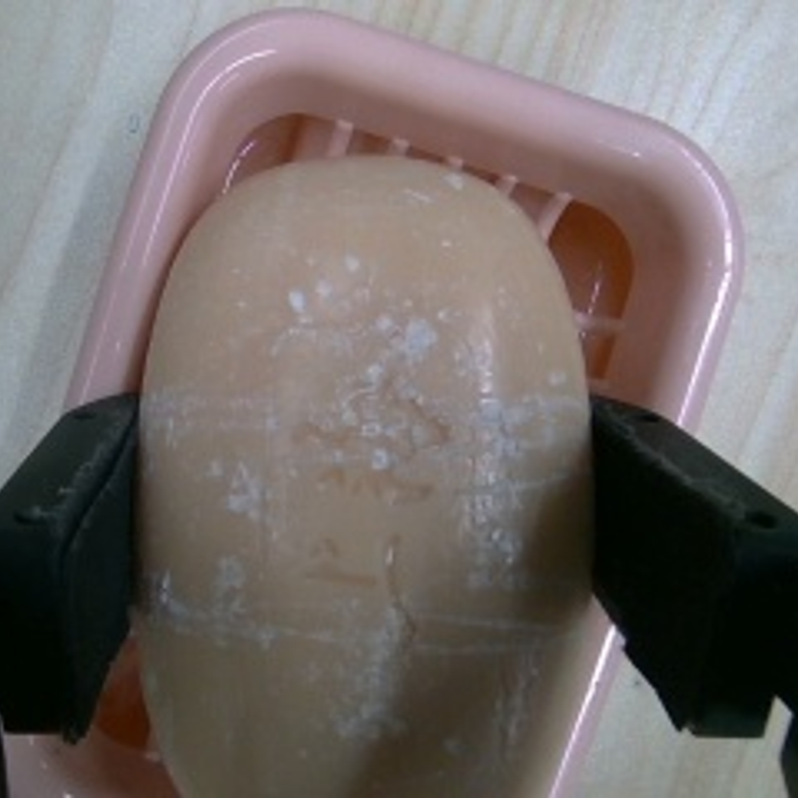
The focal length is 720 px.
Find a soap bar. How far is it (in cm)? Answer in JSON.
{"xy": [364, 507], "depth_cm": 7.6}
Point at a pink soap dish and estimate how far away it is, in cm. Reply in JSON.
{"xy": [300, 88], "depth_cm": 10.5}
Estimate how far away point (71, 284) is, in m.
0.129
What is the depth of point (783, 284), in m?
0.133
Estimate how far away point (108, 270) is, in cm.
9.7
